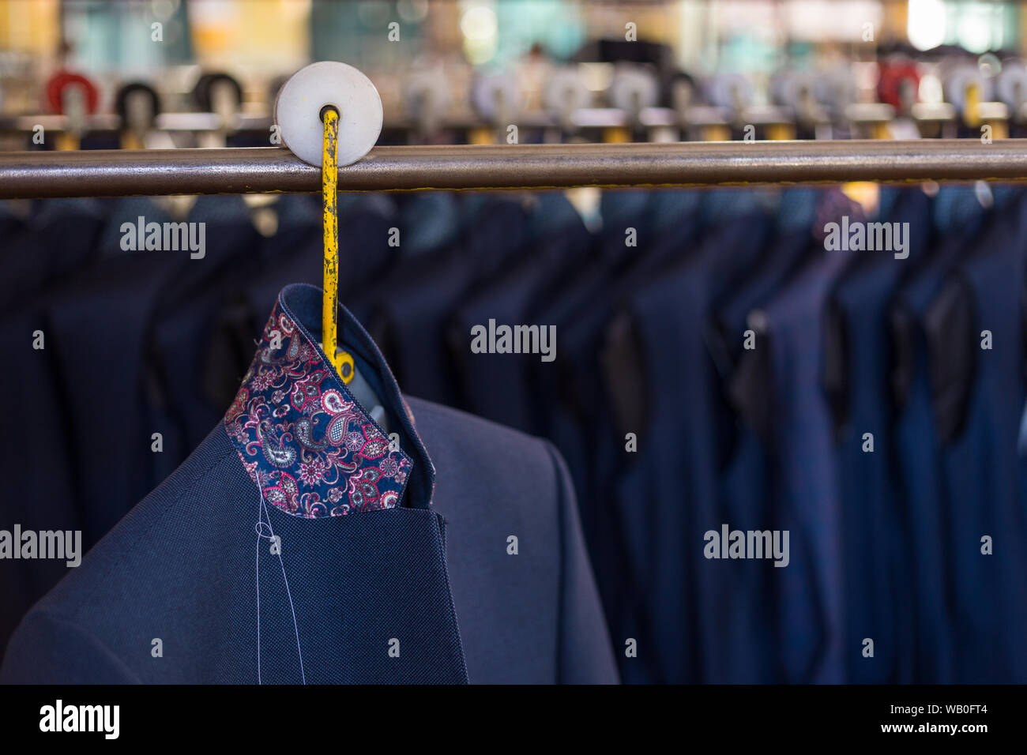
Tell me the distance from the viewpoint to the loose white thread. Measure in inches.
34.8
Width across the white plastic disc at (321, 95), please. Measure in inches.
2.5
